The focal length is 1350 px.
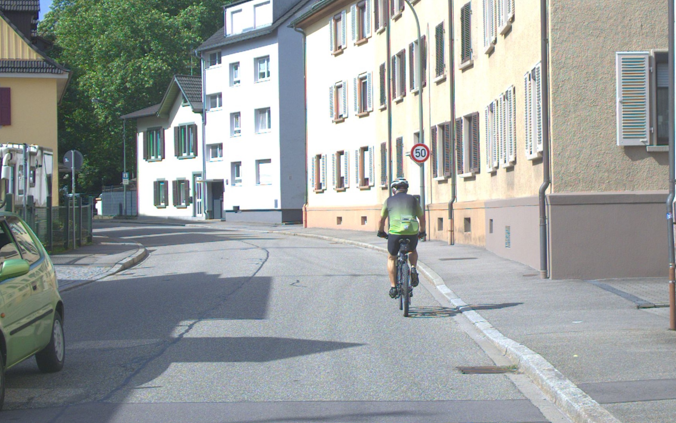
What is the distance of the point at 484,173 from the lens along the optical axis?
3453 cm

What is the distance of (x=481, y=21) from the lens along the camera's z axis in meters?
34.6

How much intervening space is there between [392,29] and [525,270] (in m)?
26.5

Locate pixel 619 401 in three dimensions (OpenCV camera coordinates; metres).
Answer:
(1.94, 1.30, 9.28)

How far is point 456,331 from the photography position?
15.4 m

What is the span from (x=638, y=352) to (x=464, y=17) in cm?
2594

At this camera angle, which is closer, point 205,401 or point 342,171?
point 205,401

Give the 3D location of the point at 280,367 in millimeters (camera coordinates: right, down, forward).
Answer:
(-519, 1395, 12159)

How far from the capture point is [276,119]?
74.2 meters

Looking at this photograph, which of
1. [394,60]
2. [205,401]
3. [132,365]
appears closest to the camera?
[205,401]

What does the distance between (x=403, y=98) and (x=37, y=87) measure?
42.0ft

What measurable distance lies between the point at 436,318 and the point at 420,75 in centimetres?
2777

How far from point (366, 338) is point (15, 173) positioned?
2821 cm

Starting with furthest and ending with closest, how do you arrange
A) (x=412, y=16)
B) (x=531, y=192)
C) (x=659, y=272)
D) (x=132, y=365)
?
(x=412, y=16)
(x=531, y=192)
(x=659, y=272)
(x=132, y=365)

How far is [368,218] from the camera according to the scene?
2117 inches

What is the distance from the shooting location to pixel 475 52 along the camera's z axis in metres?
35.8

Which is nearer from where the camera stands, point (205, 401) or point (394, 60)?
point (205, 401)

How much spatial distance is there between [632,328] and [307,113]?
193 ft

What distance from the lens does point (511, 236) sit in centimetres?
2983

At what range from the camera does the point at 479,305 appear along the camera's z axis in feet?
61.0

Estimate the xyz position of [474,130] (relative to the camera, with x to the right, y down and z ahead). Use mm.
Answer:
(3639, -2145, 35850)

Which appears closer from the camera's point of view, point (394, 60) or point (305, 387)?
point (305, 387)

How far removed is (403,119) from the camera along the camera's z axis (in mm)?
47450
